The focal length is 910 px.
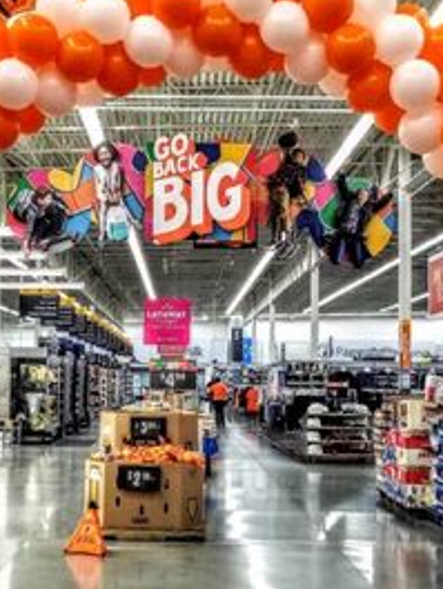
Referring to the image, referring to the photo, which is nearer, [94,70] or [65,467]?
[94,70]

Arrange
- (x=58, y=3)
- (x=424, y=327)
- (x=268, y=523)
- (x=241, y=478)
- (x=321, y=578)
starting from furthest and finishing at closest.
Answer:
(x=424, y=327) → (x=241, y=478) → (x=268, y=523) → (x=321, y=578) → (x=58, y=3)

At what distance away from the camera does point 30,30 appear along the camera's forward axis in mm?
4003

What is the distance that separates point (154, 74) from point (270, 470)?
12.6 meters

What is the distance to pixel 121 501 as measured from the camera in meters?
9.10

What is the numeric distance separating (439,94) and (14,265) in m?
20.3

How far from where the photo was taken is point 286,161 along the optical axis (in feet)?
36.8

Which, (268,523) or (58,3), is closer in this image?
(58,3)

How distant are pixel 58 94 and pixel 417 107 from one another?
163 cm

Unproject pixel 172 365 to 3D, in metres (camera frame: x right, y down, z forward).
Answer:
(-1.59, 2.29, 29.44)

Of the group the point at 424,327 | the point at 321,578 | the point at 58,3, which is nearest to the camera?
the point at 58,3

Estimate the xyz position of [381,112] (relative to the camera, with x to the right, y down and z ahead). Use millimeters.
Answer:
(749, -856, 4305)

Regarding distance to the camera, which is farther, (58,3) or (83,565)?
(83,565)

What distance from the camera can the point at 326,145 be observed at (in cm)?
1942

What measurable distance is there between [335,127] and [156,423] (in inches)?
383

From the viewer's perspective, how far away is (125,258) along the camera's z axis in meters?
35.4

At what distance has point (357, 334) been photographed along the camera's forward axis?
49.1 m

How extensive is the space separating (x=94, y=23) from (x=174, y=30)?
1.20ft

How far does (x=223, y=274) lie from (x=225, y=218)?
27.4 m

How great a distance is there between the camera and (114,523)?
29.8 feet

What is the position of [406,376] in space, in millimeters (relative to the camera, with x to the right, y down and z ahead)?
(2975, 1328, 14885)

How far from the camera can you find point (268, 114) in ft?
54.8

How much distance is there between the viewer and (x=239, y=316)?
50.3m
